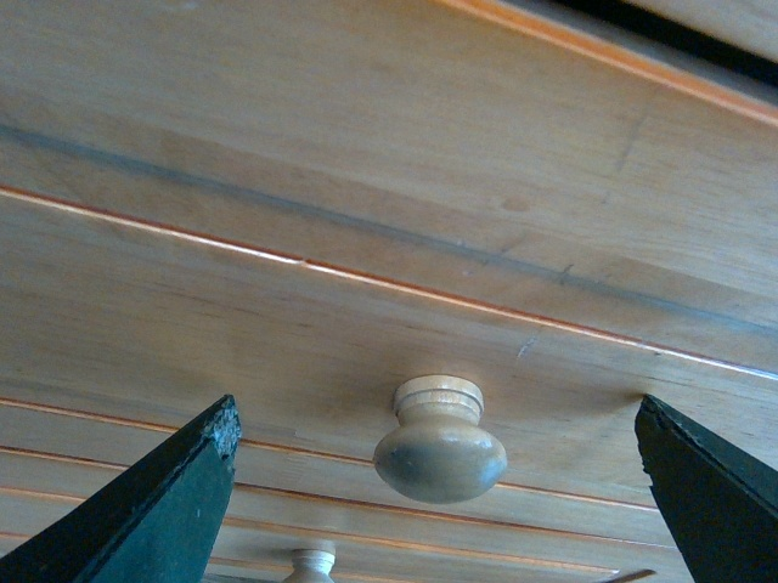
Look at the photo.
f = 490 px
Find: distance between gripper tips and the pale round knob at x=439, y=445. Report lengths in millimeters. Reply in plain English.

I'd put it at 16 mm.

